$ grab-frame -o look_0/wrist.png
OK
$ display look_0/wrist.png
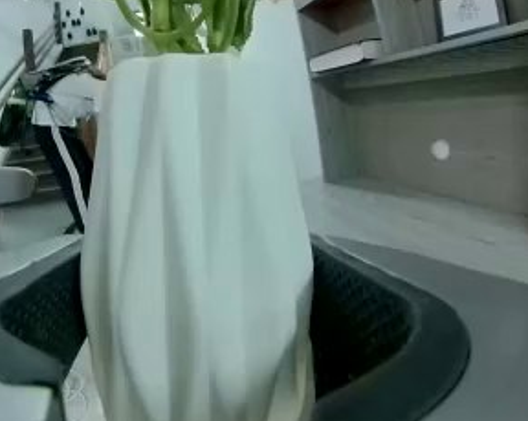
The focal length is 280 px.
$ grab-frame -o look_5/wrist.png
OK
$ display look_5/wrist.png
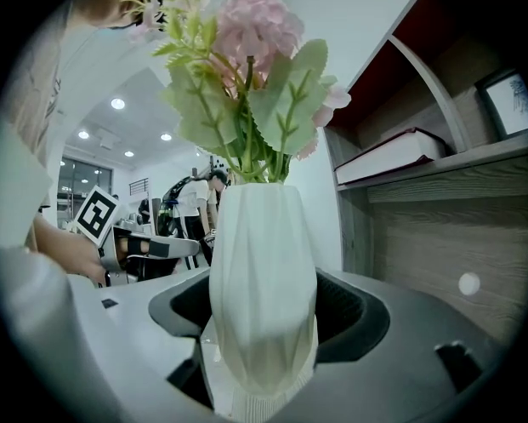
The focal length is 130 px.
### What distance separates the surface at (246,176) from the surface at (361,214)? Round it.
Around 40 cm

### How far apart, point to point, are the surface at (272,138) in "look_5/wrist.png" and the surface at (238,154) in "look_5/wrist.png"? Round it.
Around 3 cm

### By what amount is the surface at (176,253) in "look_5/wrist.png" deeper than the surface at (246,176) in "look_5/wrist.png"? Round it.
Around 6 cm

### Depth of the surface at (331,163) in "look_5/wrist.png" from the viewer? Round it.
Around 34 cm

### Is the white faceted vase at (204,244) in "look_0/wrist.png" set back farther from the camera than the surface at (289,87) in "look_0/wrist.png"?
No

